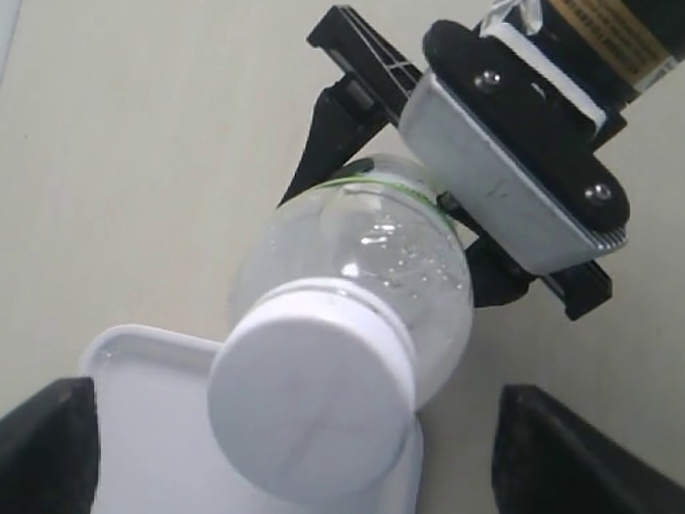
Query: What forward distance along the gripper's pointing direction separates the fingertips from the label near (x=584, y=0)?
(a) 138mm
(b) 290mm
Result: (a) 138mm
Query: I'm trying to aim at the cap — tell me the sideways and up/down shift.
Result: right: 1mm; up: 7mm
Query: left or right of the gripper, the label near (x=584, y=0)?
(a) right
(b) left
Result: (a) right
Query: Gripper-frame vertical error to the label near (x=584, y=0)?
(a) down: 73mm
(b) up: 73mm
Result: (b) up: 73mm
Query: Along the viewing direction, how far away is the cap?
(a) 86mm
(b) 122mm
Result: (b) 122mm
